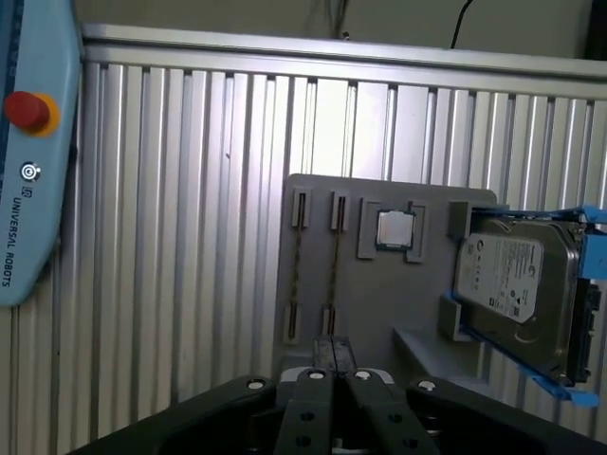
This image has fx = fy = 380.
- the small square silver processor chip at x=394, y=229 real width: 33 mm.
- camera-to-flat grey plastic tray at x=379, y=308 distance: 368 mm.
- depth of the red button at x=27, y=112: 300 mm.
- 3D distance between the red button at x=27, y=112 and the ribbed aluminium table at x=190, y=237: 166 mm.
